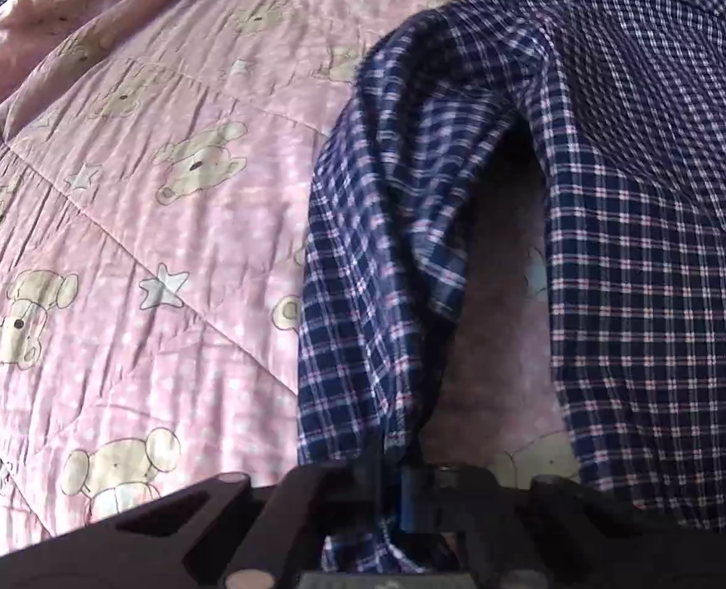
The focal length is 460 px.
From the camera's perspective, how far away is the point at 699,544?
0.179ft

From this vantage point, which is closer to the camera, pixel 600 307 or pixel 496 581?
pixel 496 581

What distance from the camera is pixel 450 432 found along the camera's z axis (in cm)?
16.8

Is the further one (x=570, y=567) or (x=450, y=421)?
(x=450, y=421)

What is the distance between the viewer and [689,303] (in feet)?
0.596

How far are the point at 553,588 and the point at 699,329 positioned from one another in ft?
0.594

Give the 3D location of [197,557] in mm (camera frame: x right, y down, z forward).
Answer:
(-28, 42, 63)

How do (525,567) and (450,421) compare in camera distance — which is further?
(450,421)

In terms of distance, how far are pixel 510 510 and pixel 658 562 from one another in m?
0.032

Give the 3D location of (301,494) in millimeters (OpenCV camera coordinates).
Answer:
(-13, 40, 88)

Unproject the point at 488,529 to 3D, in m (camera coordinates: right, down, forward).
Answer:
(0.021, 0.040, 0.070)

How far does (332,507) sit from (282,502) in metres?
0.015

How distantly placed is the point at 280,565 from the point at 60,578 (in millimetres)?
36

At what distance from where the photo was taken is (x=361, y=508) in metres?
0.097

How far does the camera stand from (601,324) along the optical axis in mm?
180

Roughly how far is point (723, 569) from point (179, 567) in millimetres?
86

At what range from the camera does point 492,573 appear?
5.6cm

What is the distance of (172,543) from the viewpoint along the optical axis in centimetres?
6.4

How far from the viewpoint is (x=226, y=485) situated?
0.090 metres

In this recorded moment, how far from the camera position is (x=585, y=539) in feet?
0.207
